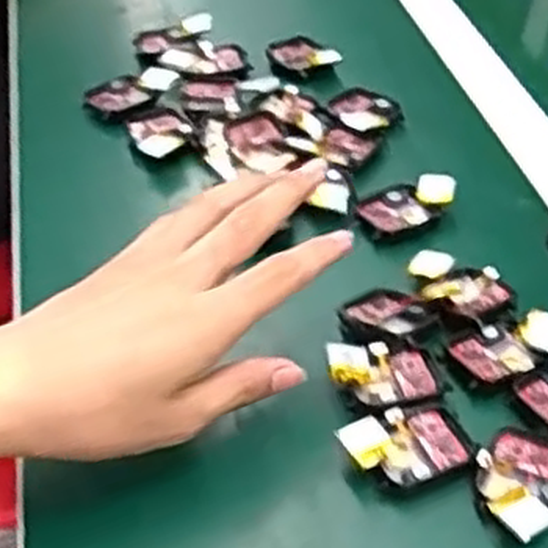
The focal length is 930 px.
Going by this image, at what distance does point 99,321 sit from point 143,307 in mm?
17

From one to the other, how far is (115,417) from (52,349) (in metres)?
0.034

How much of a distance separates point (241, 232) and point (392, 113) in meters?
0.247

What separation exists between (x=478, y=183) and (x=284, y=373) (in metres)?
0.212

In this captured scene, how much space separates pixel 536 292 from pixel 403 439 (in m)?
0.132

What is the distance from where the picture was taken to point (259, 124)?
1.931 ft

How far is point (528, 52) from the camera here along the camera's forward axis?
62.05 inches

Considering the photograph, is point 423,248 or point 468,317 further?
point 423,248

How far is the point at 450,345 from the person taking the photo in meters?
0.441

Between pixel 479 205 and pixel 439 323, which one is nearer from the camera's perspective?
pixel 439 323

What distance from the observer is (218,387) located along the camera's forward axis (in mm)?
384

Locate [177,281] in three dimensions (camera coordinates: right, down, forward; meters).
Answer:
(-0.037, 0.004, 0.378)

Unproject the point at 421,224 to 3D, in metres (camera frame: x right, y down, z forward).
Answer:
(0.083, -0.027, 0.518)

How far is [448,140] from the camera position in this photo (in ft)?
1.941

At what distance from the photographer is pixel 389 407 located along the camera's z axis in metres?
0.404

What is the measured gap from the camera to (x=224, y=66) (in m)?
0.667

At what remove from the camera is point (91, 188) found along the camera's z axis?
1.989 ft

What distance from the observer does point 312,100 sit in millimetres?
625

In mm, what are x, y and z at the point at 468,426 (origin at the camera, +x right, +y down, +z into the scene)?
(87, 68, 404)

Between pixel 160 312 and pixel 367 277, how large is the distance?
0.496 ft
